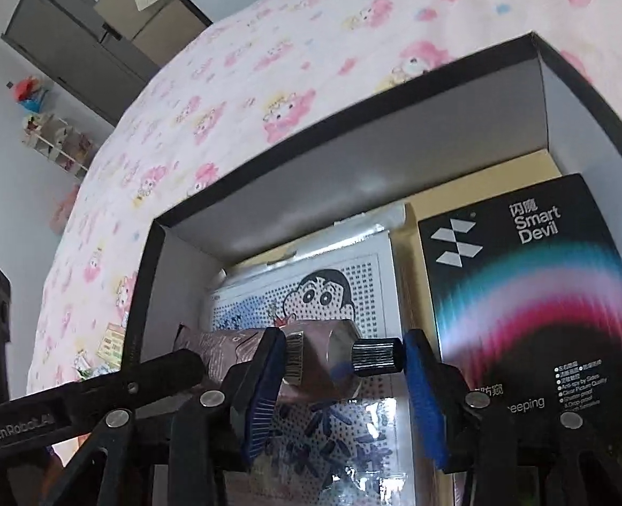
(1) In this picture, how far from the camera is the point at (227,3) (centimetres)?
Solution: 134.3
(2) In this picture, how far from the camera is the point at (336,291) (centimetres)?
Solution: 18.2
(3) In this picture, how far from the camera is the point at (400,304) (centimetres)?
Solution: 15.9
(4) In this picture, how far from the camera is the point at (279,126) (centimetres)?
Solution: 36.5
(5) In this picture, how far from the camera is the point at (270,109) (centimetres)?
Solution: 39.4
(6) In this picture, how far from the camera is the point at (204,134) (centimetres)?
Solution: 47.8
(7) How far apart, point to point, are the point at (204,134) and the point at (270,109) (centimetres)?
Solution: 14.3
